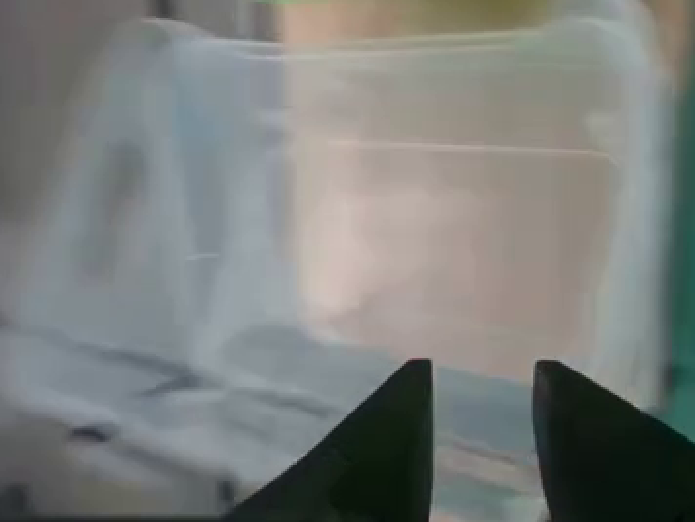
**Is the point at x=608, y=18 nearer to the camera than the point at x=373, y=419, or the other way round?**
point at x=373, y=419

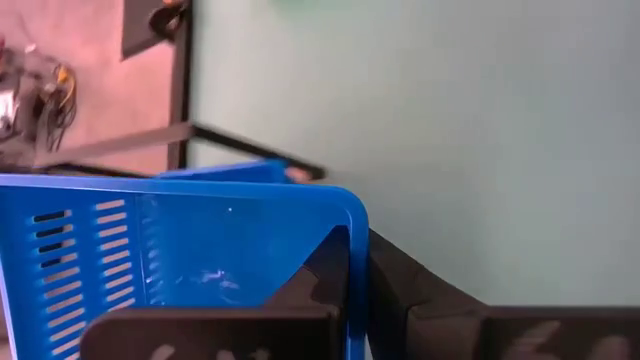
**Is the point at x=579, y=23 nearer to the camera than the point at x=262, y=230, or the other way round?**
point at x=262, y=230

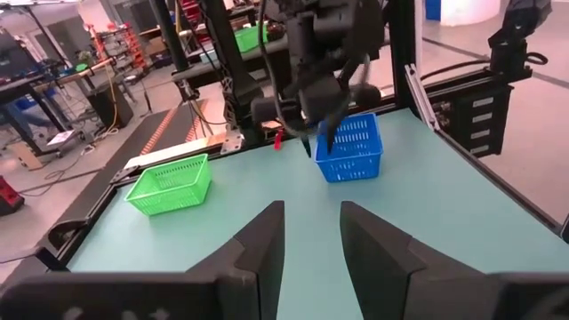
**Is the point at x=182, y=120 nearer to the camera than the point at x=372, y=142, or the other way round?**
point at x=372, y=142

